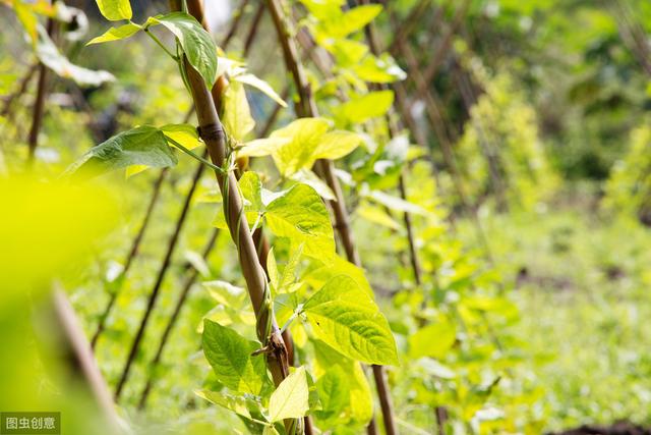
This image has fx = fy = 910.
I need to know which is nearer the camera, the sunlit leaf seen at x=125, y=153 or the bamboo stake seen at x=159, y=282. Reply in plain English.
=> The sunlit leaf is the nearer one.
How much distance separates the camera from the yellow-green leaf seen at x=351, y=322? Reply in plain English.
=> It's 873 millimeters away.
Can you estimate how long the yellow-green leaf seen at x=351, y=322 is? Reply in plain English.
=> I'd say 103 millimeters.
What's the length of the vector from the yellow-green leaf seen at x=351, y=322 to the bamboo stake seen at x=159, y=282? Reply in plain English.
=> About 678 millimeters apart.
To pick up the yellow-green leaf seen at x=351, y=322, how wide is it across? Reply in plain English.
=> Approximately 60 millimeters.
Report the longest visible dimension of the sunlit leaf seen at x=125, y=153. Reply in plain English.
=> Maybe 92 millimeters.
